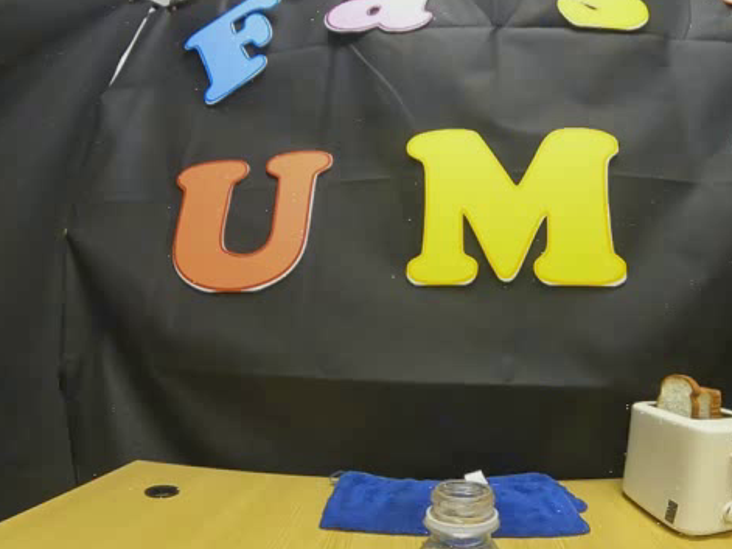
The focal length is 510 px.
The distance from the camera to the spot at <185, 98> is 98.2 cm.
From the lens, the spot at <715, 66> is about 70.1 cm away.
The spot at <715, 66> and the spot at <599, 319> sit about 65.0 cm from each other.
